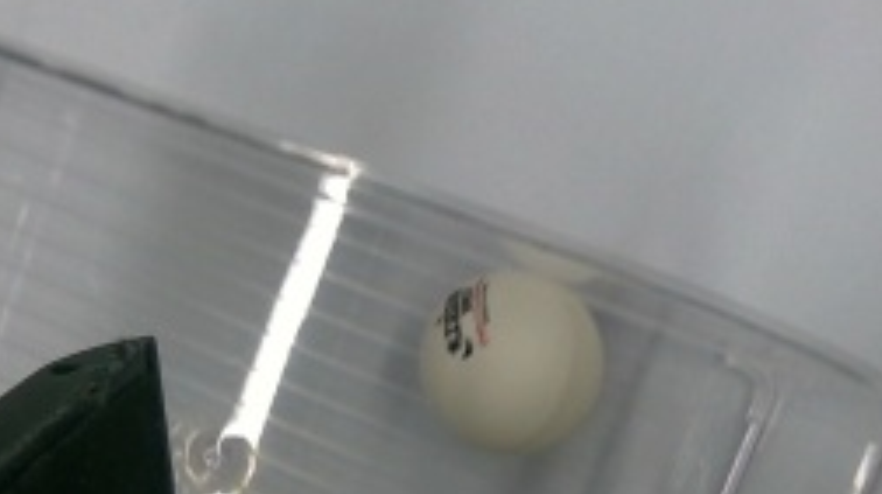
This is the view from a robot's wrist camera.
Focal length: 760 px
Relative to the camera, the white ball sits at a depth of 15.4 centimetres.
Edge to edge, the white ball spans 4.0 centimetres.
